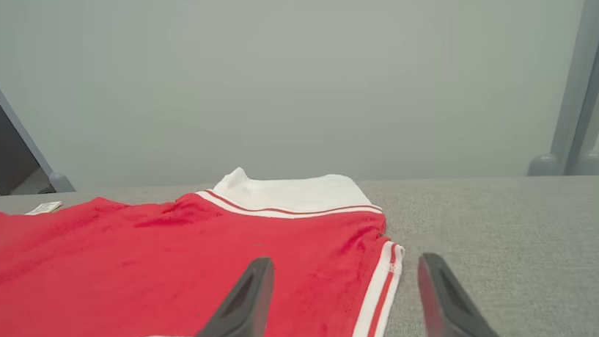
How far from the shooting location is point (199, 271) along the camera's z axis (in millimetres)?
242

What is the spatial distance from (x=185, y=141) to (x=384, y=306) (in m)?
0.545

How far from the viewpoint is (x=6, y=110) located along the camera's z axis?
0.695 m

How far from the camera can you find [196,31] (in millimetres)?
553

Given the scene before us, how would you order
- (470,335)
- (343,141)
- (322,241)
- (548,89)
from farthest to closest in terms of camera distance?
(343,141) → (548,89) → (322,241) → (470,335)

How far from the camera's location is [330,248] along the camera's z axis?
0.231 metres

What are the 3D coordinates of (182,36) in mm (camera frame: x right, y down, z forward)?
(-167, -189, 561)

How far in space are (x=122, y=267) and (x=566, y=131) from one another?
0.568m

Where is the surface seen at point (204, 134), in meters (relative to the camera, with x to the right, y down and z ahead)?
(-0.159, -0.056, 0.645)

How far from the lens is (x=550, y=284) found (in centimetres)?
18.0

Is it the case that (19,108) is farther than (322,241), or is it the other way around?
(19,108)

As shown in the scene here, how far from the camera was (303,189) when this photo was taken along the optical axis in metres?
0.337

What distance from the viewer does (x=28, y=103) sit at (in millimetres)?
679

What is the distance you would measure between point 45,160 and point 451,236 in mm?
773

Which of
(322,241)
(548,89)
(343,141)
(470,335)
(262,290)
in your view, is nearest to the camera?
(470,335)

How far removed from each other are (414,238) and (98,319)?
0.203 m

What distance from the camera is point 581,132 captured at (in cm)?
47.9

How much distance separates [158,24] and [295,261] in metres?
0.466

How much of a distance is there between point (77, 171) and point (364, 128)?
0.557 metres

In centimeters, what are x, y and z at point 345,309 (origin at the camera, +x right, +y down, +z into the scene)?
(2.5, 7.5, 18.7)

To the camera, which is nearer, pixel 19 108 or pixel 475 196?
pixel 475 196

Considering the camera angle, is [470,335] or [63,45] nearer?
[470,335]

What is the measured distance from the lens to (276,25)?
20.59 inches
